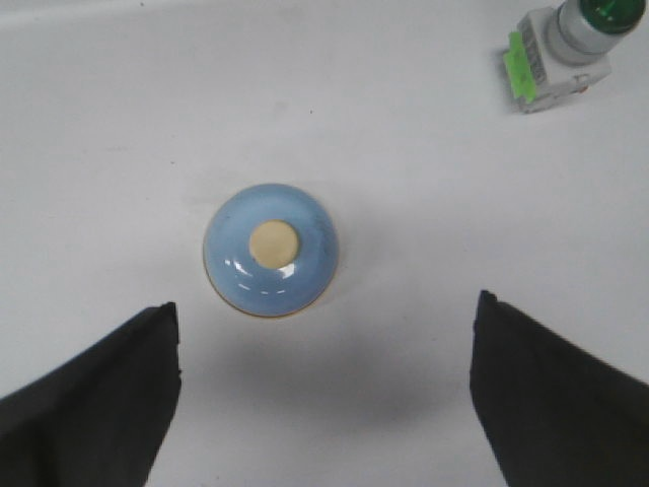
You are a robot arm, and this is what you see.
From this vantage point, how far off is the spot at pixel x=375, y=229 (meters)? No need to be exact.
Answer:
0.25
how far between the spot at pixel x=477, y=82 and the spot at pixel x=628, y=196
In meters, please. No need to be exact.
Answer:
0.10
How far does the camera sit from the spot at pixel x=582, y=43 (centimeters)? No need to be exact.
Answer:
21
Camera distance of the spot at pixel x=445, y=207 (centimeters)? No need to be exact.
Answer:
26
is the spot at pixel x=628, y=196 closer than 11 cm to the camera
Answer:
no
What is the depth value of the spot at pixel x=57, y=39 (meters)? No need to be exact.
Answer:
0.25
